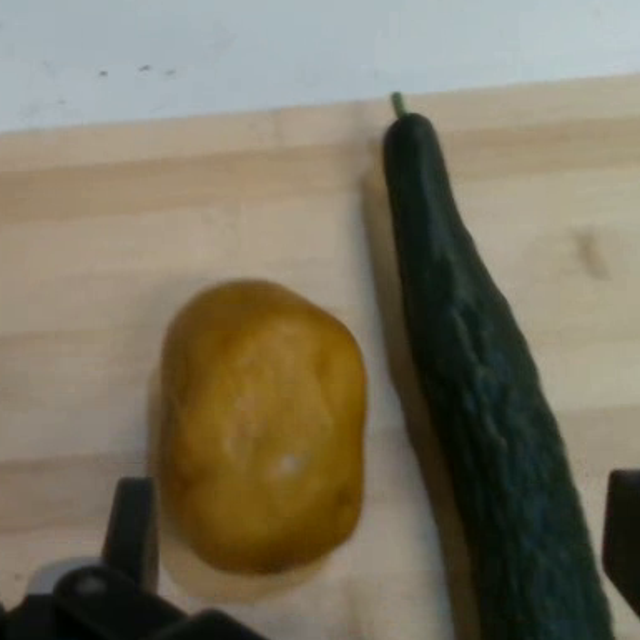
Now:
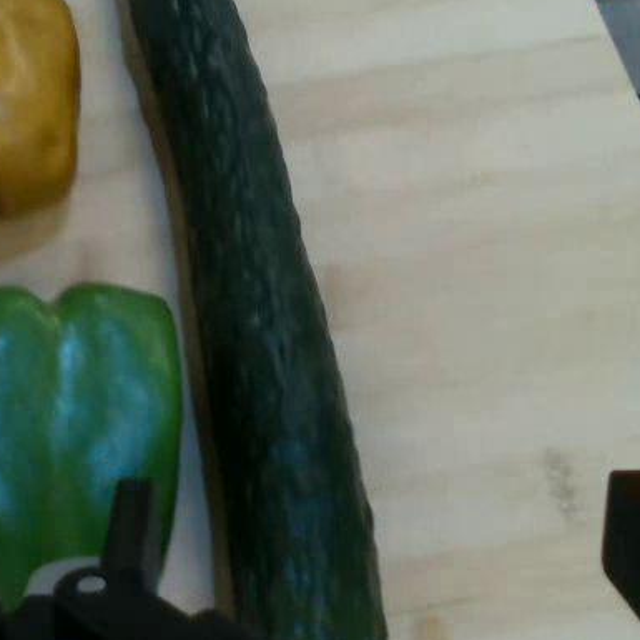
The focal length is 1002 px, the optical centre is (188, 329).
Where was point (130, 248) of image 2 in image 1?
[401, 596]
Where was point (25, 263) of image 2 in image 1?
[287, 600]
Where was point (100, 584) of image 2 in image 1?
on the gripper
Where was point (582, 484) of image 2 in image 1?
out of view
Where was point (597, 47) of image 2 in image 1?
out of view
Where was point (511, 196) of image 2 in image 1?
out of view
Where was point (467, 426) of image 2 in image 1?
out of view
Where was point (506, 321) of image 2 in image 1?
out of view
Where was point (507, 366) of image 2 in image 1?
out of view
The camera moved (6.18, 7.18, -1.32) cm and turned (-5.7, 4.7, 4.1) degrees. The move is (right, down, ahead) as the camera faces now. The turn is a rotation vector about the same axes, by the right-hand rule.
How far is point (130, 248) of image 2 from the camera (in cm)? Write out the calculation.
Match in image 1: (401, 596)
Lens distortion: small
With the camera's turn undone = (401, 596) rotated by (5.7, -4.7, -4.1) degrees = (327, 476)
Disparity in y = 476 - 248 = 228 px
Pixels from centre = 476 - 329 = 147 px
Depth = (focal length × move down - pixels from centre × move ahead) / disparity = (1002 × 7.18 - 147 × (-1.32)) / 228 = (7194.36 - (-194.04)) / 228 = 7388.4 / 228 = 32.4 cm
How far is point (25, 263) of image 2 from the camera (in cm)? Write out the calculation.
Match in image 1: (287, 600)
Lens distortion: small
With the camera's turn undone = (287, 600) rotated by (5.7, -4.7, -4.1) degrees = (218, 490)
Disparity in y = 490 - 263 = 227 px
Pixels from centre = 490 - 329 = 161 px
Depth = (focal length × move down - pixels from centre × move ahead) / disparity = (1002 × 7.18 - 161 × (-1.32)) / 227 = (7194.36 - (-212.52)) / 227 = 7406.88 / 227 = 32.6 cm
